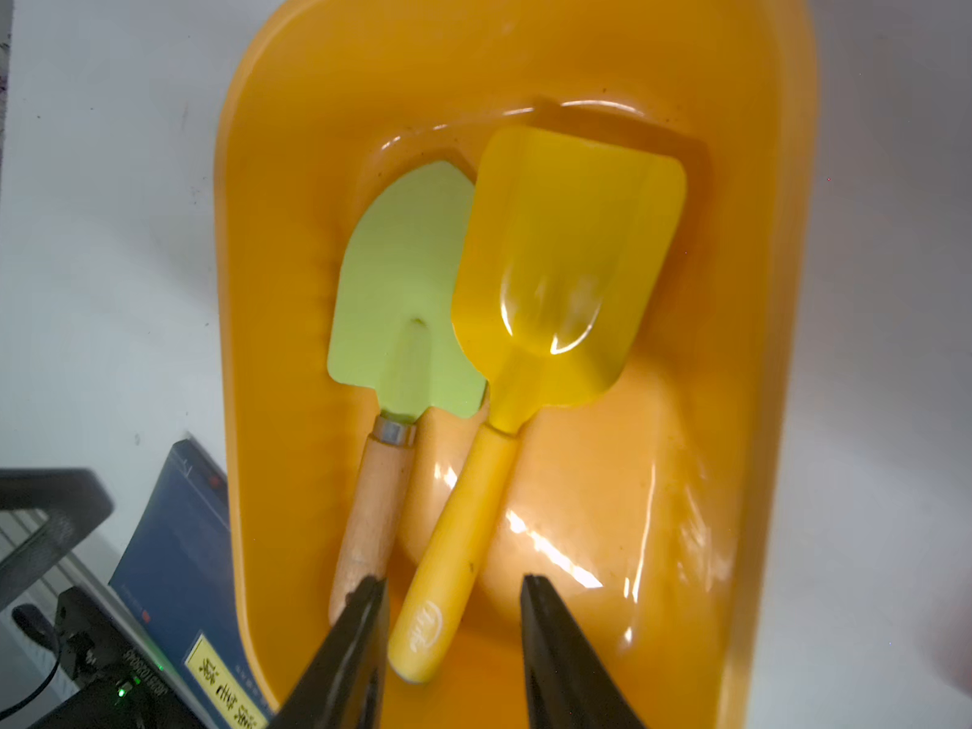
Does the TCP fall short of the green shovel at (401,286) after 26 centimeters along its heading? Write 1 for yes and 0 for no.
0
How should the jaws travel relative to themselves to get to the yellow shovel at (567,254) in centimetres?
4.1 right, 5.8 up, 7.5 forward
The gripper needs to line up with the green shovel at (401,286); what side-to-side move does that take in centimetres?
1.8 left
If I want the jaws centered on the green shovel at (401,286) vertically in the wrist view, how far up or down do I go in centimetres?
3.8 up
